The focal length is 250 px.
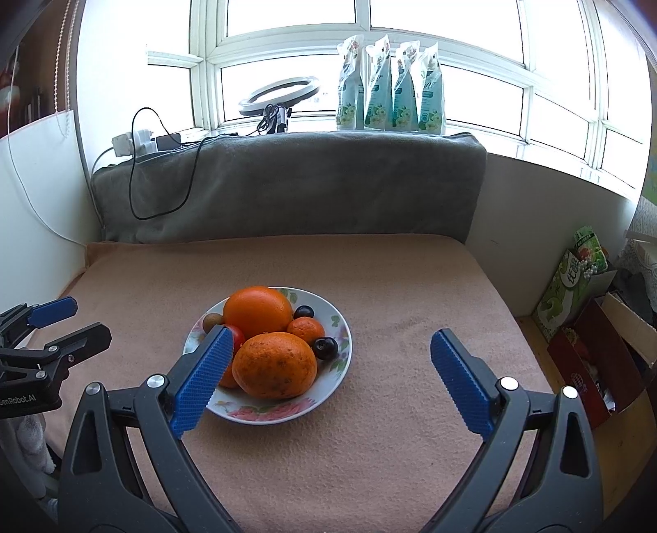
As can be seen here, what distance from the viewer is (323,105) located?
101.0cm

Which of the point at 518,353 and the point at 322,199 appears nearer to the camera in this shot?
the point at 518,353

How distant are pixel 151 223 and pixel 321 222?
0.361 metres

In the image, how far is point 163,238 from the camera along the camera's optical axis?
1.429 feet

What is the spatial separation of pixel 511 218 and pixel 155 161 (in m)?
0.696

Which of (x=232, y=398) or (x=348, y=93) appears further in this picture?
(x=348, y=93)

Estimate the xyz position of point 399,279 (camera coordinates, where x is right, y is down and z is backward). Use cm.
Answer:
(10.2, 3.0, -36.3)

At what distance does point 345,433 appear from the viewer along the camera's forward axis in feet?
0.610

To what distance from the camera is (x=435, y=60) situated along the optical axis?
402 millimetres

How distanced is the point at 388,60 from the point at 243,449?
668mm

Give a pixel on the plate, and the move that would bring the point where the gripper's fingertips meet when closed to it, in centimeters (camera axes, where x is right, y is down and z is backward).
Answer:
[343, 328], offset (1.3, 3.7, -13.0)

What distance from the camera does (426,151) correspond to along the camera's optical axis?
358mm

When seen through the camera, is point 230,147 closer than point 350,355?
No

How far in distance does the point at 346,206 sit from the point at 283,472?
38.3 cm

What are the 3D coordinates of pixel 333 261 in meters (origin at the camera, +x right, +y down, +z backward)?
(0.006, 0.004, -0.401)

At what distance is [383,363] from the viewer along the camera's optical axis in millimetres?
248

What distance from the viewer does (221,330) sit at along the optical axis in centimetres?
10.3

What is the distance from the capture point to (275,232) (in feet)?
1.454
